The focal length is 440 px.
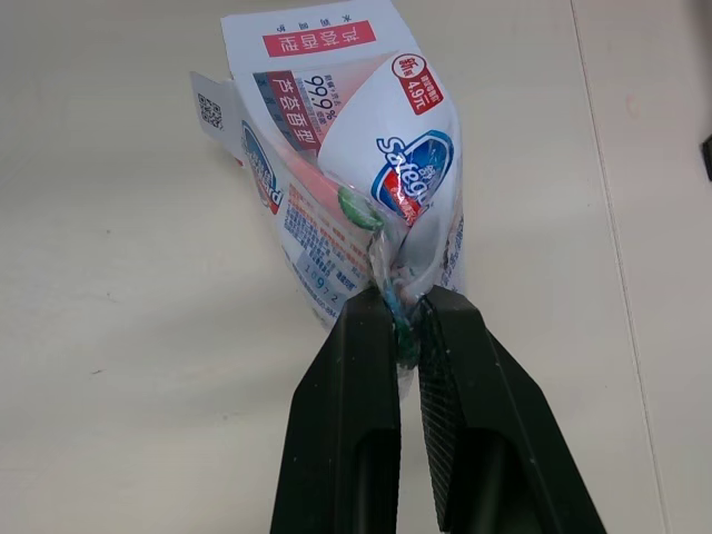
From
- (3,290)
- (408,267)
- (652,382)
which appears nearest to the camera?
(408,267)

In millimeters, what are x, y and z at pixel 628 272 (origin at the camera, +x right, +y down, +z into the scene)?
(122, 2, 196)

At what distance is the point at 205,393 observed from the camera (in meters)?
0.140

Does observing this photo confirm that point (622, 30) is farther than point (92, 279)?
Yes

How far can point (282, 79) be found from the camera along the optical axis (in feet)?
0.377

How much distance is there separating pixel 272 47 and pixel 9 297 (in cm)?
11.0

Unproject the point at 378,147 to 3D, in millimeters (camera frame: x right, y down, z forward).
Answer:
(5, -30, 106)

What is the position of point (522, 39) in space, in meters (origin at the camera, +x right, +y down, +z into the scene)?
(0.076, -0.107, 0.201)

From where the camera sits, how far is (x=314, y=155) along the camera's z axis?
0.113 m

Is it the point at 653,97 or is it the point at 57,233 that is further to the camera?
the point at 653,97

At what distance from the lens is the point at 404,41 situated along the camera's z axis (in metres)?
0.122

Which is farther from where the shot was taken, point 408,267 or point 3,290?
point 3,290

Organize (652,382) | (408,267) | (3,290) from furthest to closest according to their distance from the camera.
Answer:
(652,382)
(3,290)
(408,267)

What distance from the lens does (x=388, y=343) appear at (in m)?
0.071

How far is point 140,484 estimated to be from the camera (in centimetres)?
13.2

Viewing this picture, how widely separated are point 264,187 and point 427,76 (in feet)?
0.175

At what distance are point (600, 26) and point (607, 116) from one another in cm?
4.9

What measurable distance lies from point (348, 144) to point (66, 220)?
99 millimetres

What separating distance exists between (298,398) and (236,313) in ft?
0.279

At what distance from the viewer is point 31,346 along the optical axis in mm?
131

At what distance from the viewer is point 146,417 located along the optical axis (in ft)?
0.444

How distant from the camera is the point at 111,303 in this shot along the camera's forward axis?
13.9cm
